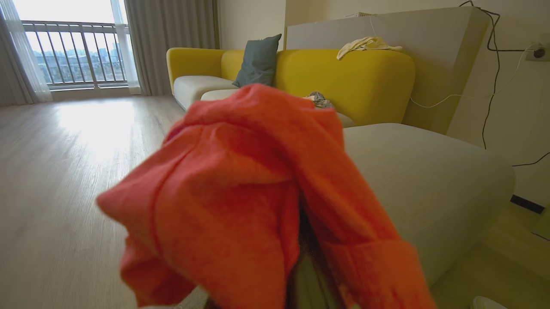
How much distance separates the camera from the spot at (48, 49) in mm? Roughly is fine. Around 2562 millimeters.
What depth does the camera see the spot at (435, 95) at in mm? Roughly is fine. Around 1069 millimeters.
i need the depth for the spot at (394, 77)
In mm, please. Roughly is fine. Around 1055 millimeters.
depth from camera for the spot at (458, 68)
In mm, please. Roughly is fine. Around 1008 millimeters.
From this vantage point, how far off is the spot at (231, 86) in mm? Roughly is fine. Around 1892 millimeters.
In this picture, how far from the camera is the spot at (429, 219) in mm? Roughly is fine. Around 395 millimeters.
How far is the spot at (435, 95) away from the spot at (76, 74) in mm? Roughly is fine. Around 3994 millimeters.
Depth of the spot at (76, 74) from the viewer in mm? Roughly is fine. Around 2808 millimeters.
